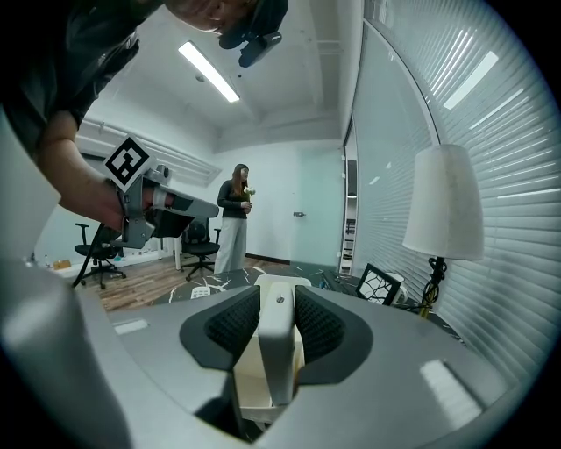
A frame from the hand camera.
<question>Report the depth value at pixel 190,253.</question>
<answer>1.63 m</answer>
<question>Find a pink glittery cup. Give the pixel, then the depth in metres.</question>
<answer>not visible</answer>
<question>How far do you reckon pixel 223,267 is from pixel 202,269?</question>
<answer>0.66 m</answer>
